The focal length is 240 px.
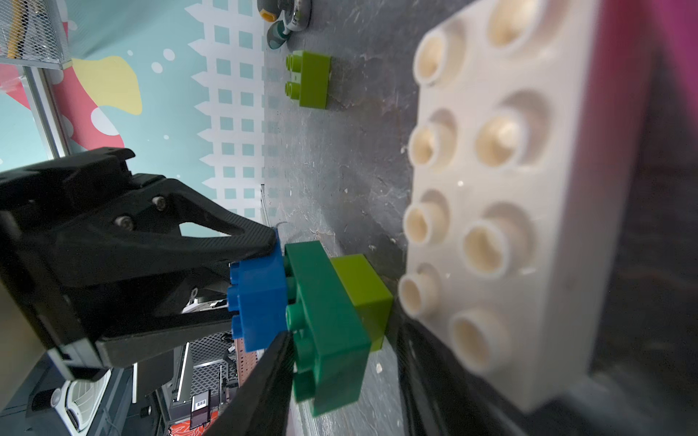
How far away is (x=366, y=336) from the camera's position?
86 mm

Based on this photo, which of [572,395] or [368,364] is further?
[368,364]

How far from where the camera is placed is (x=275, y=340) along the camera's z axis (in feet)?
0.285

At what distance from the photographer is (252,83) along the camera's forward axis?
23.67 inches

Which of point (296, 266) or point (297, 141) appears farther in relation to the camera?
point (297, 141)

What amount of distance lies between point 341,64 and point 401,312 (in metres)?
0.131

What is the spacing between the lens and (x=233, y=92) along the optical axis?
1.954 ft

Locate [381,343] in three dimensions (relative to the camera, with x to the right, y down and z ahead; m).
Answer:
(0.018, 0.057, 0.112)

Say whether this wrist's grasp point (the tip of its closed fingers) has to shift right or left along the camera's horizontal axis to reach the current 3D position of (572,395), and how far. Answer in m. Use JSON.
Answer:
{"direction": "right", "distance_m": 0.044}

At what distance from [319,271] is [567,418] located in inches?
3.34

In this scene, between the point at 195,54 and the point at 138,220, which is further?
the point at 195,54

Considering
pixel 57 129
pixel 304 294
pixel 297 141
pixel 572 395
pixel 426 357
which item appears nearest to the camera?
pixel 572 395

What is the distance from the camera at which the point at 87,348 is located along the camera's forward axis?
0.116 meters

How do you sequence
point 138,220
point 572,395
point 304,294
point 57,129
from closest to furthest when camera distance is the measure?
point 572,395 < point 304,294 < point 138,220 < point 57,129

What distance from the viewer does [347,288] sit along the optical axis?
0.104m

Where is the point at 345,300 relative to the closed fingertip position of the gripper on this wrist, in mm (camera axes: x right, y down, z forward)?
(0, -17, 3)

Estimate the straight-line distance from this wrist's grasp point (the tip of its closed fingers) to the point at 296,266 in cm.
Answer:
4.0

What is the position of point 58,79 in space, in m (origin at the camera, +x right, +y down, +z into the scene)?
(-0.574, -0.245, 0.490)

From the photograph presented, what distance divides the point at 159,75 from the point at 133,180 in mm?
547

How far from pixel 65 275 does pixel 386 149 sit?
0.144 meters

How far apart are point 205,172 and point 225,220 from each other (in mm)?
595

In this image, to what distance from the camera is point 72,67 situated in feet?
1.601

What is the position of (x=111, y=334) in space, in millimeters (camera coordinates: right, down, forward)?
(-111, 55, 117)

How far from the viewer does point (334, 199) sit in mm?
165

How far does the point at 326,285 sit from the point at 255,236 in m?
0.048

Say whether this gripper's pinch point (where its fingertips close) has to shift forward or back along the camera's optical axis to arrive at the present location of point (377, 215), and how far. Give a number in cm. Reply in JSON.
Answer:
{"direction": "forward", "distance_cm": 1.8}

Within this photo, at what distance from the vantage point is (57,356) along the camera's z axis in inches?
4.73
